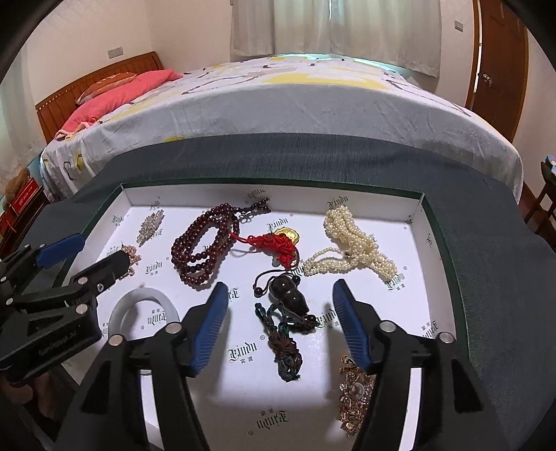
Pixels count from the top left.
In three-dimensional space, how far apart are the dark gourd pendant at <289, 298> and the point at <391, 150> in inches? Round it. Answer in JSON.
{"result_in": 12}

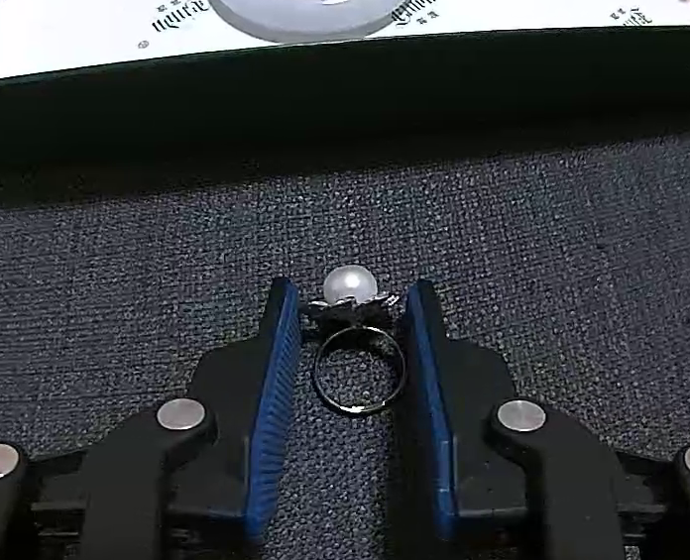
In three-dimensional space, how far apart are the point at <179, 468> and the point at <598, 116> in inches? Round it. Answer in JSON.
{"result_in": 6}

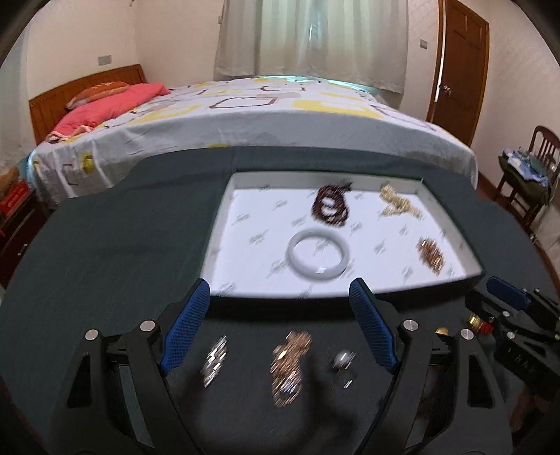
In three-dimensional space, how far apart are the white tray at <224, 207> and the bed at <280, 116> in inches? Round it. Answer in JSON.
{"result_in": 13}

